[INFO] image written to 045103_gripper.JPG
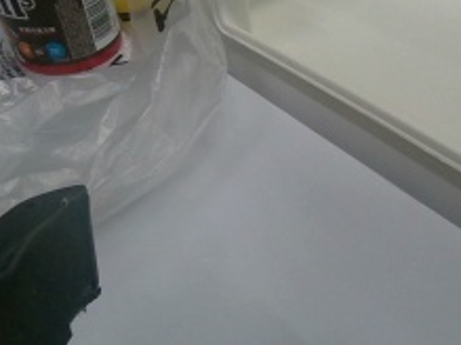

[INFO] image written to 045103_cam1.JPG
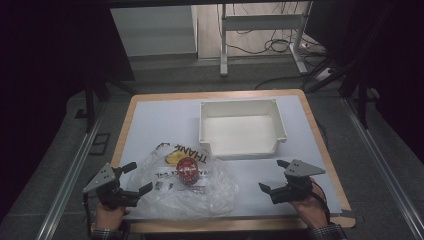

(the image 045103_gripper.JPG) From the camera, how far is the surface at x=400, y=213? Its depth is about 0.196 meters.
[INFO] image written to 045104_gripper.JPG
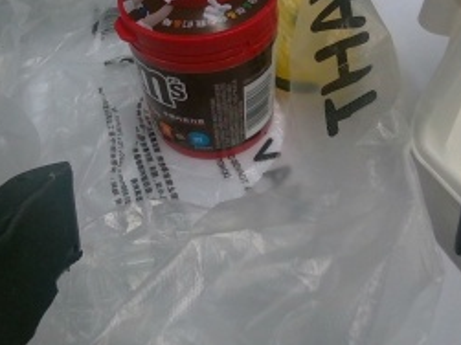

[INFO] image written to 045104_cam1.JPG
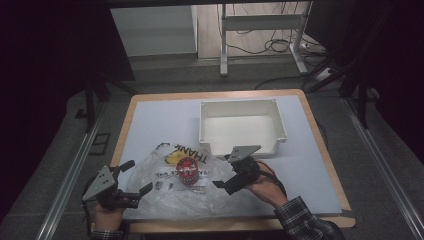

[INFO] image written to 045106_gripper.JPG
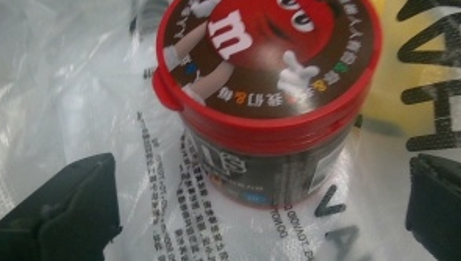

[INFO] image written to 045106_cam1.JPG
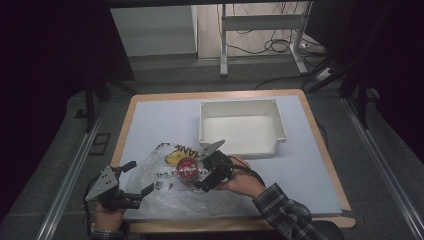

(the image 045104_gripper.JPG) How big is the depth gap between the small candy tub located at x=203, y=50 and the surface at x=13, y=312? Roughly 0.077 meters farther from the camera.
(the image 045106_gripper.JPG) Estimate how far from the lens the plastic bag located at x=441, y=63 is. It's about 0.124 meters away.
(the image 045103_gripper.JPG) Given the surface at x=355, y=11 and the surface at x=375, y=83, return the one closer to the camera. Pretty sure it's the surface at x=375, y=83.
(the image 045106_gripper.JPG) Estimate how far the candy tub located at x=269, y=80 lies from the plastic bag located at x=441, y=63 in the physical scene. approx 0.077 meters
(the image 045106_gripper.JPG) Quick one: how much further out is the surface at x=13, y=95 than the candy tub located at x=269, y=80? Around 0.038 meters, I think.
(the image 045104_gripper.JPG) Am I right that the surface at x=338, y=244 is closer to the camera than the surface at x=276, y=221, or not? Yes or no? Yes
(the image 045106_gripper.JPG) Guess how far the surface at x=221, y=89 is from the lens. It's about 0.088 meters away.
